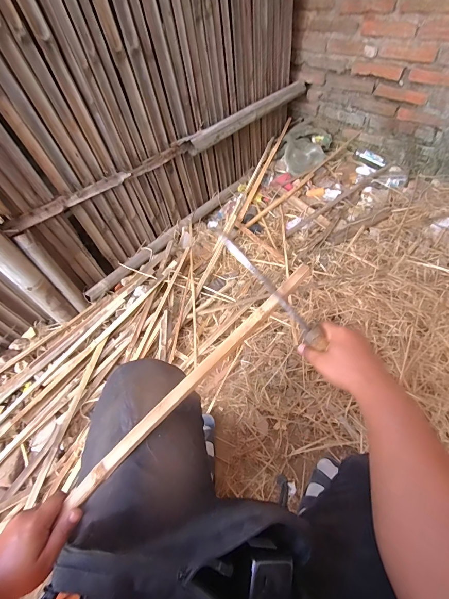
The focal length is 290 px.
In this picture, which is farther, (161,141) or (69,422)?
(161,141)

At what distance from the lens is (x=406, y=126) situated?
4.119ft

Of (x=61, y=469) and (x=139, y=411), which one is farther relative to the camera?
(x=61, y=469)

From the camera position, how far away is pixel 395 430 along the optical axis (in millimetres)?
323

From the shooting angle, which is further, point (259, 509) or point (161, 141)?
point (161, 141)

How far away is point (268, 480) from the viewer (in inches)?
28.91

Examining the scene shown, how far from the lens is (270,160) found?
1.378 metres

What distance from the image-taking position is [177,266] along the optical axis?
1065 mm

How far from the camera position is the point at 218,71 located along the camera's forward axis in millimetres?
1069

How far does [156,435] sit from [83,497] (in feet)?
0.407

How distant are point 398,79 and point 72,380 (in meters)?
1.658

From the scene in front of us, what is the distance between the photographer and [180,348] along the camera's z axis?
3.085 feet

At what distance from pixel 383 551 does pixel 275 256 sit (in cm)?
89.3

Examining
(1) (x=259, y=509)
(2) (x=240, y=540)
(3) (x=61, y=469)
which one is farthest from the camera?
(3) (x=61, y=469)

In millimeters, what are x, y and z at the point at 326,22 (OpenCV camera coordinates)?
(433, -1179, 1233)

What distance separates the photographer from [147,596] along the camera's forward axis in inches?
9.42

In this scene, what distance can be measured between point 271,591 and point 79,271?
3.186ft

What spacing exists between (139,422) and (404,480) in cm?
33.9

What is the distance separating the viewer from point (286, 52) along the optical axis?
49.17 inches

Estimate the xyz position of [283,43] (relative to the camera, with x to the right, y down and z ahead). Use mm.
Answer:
(247, -1072, 1212)

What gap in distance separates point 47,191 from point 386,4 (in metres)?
1.380

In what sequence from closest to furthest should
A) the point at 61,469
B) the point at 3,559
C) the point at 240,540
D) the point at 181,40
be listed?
the point at 240,540
the point at 3,559
the point at 61,469
the point at 181,40

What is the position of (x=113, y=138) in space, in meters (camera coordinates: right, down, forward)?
(-0.347, -0.501, 0.901)
